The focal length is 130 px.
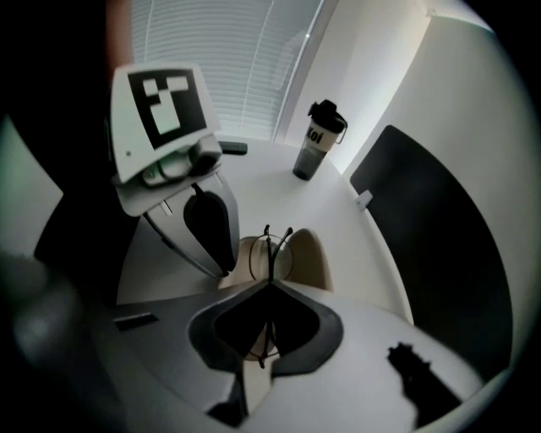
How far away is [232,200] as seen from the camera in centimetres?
15.2

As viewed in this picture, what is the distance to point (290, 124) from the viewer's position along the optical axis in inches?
18.93

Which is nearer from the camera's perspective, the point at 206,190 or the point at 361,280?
the point at 206,190

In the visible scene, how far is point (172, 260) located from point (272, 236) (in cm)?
18.5

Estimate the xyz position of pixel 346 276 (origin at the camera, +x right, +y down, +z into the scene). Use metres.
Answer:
(0.159, 0.129, 0.233)

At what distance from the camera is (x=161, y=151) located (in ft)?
0.198

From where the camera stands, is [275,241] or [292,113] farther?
[292,113]

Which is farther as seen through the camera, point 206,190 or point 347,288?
point 347,288

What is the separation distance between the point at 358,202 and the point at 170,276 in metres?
0.525

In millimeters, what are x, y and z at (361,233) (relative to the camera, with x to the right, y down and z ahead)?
(254, 52, 315)

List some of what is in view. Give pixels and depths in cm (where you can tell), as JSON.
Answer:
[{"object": "dark tumbler", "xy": [319, 139], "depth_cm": 27.8}, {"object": "case", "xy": [310, 257]}]

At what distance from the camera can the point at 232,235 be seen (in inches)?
5.74

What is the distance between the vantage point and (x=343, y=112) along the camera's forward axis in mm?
424

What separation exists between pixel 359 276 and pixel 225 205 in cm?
31.0

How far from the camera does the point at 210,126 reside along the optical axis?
0.088m

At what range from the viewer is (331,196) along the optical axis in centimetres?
37.4

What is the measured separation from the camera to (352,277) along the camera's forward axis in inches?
9.20

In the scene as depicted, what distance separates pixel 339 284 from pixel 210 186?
0.913ft
